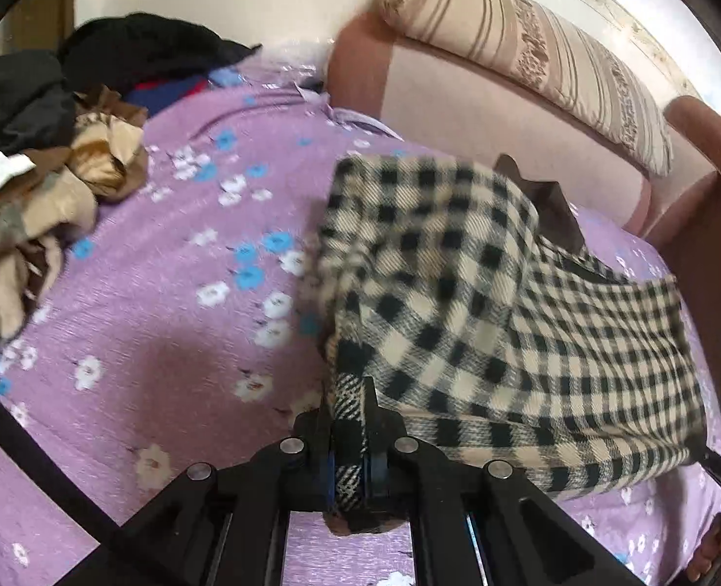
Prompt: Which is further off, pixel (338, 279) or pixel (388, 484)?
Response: Pixel (338, 279)

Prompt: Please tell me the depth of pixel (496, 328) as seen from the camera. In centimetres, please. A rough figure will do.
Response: 15cm

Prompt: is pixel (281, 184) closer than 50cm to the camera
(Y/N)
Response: Y

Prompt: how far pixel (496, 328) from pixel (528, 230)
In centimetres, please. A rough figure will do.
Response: 8cm

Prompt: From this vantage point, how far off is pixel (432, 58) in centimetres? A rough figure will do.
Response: 37cm

